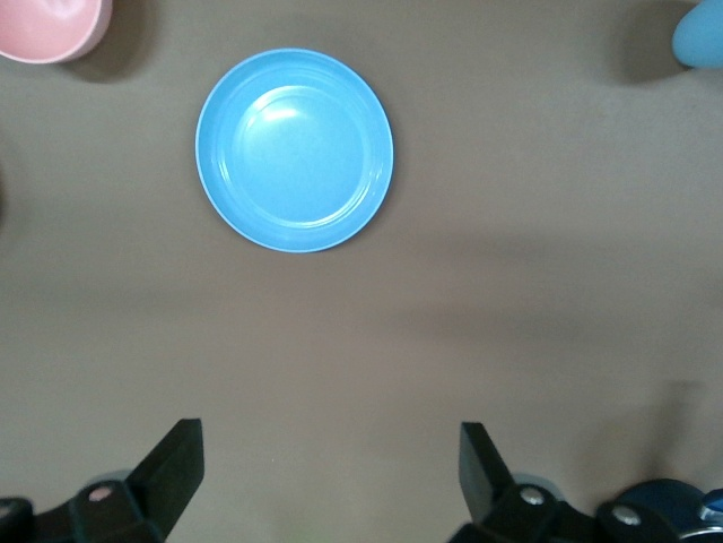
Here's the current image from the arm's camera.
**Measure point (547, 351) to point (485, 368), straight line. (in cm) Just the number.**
7.7

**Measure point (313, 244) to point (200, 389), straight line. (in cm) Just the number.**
23.7

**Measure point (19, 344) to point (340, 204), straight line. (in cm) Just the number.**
42.1

